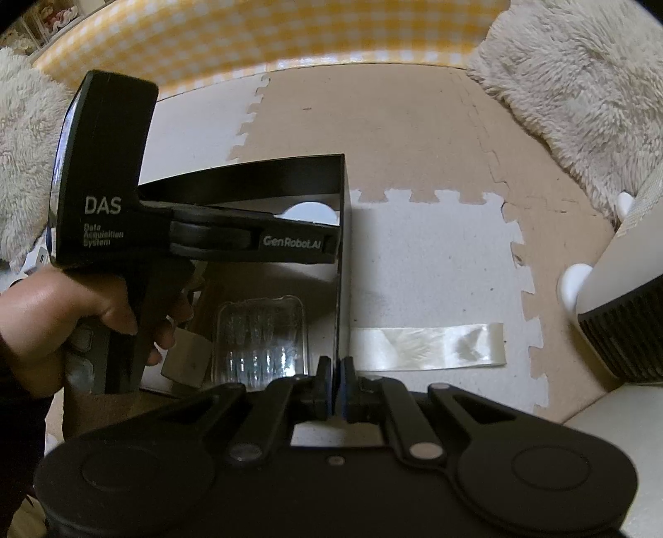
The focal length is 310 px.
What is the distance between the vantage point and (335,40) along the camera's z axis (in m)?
0.360

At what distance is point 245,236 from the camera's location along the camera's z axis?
0.128 m

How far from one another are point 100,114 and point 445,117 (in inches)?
14.04

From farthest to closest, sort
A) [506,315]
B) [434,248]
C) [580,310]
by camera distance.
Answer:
[434,248] > [506,315] > [580,310]

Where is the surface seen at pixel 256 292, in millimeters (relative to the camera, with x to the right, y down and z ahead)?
(-67, 5, 245)

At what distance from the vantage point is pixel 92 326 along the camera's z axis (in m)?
0.117

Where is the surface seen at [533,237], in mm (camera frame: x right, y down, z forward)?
(183, -46, 245)

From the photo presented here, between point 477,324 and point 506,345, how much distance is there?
3.0 cm

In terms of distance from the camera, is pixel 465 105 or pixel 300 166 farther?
pixel 465 105

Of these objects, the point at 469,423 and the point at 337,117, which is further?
the point at 337,117

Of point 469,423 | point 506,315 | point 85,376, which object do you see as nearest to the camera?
point 469,423

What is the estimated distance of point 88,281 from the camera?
10.2 centimetres

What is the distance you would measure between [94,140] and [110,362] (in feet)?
0.365

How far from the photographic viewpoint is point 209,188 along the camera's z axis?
0.805 feet

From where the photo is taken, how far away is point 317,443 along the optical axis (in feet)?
0.645

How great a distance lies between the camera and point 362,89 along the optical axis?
1.172ft

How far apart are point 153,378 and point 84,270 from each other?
15.6 cm

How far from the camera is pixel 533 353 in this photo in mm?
206

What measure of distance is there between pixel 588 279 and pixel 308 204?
24.7 centimetres

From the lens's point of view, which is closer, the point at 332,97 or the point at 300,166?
the point at 300,166

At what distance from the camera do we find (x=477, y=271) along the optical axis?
0.238 meters

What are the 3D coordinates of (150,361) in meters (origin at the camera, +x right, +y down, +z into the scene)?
(-0.116, 0.046, 0.160)

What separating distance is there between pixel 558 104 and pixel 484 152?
0.377 feet
